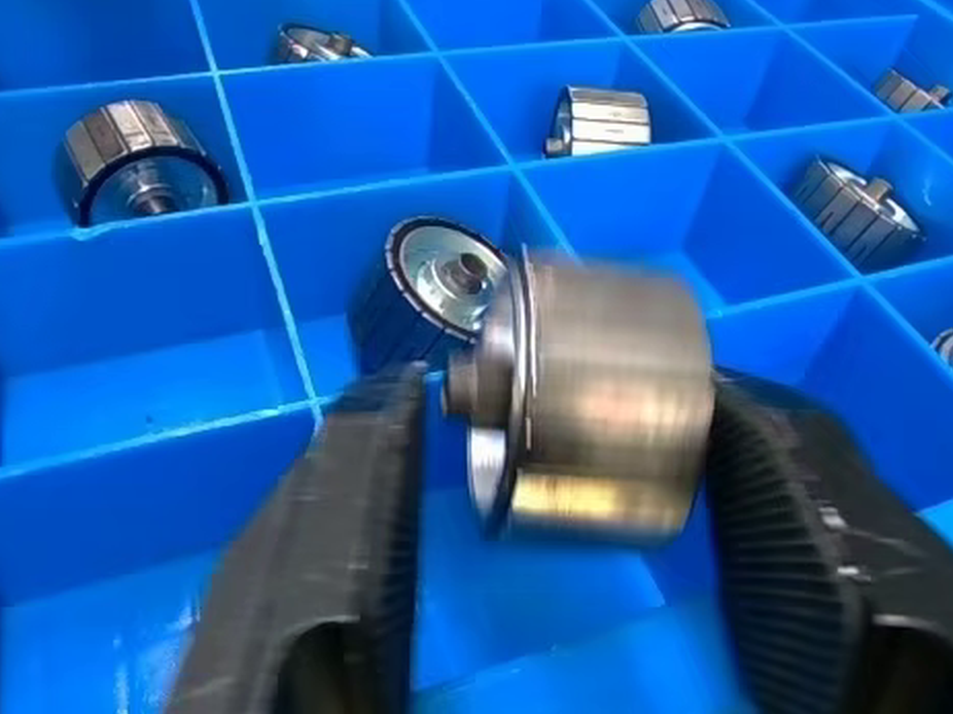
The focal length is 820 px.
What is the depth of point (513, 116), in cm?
21.7
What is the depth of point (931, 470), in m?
0.153
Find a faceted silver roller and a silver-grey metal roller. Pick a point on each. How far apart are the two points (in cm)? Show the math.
Faceted silver roller: pixel (853, 208), depth ≈ 19.7 cm
Silver-grey metal roller: pixel (130, 161), depth ≈ 16.9 cm
Difference across the image ≈ 16.4 cm
Depth difference = 19.7 - 16.9 = 2.8 cm
Total distance = sqrt(difference across the image^2 + depth difference^2) = sqrt(16.4^2 + 2.8^2) = 16.6 cm
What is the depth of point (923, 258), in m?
0.205
